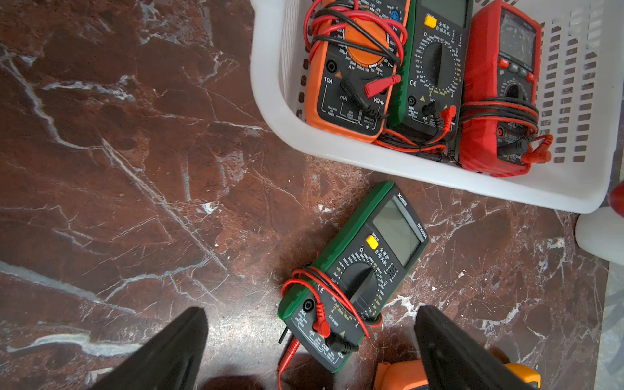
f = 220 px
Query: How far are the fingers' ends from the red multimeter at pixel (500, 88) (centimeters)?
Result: 28.9 cm.
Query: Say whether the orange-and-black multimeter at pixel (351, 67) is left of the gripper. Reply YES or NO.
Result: NO.
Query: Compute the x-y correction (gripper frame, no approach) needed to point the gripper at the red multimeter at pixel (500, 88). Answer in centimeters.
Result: Right: 20.1 cm, up: 7.7 cm.
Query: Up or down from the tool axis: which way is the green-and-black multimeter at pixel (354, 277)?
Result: Down.
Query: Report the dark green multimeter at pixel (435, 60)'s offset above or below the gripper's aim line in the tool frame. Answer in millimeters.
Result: Up: 101 mm.
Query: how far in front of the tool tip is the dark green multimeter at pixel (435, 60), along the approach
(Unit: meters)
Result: 0.202 m.
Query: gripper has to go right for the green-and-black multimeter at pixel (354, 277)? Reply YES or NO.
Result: YES.
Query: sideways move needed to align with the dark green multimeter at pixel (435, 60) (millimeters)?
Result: Right: 132 mm.
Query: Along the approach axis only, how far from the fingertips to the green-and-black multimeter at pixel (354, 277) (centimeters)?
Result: 8.9 cm.
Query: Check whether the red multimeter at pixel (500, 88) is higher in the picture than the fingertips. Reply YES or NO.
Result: YES.
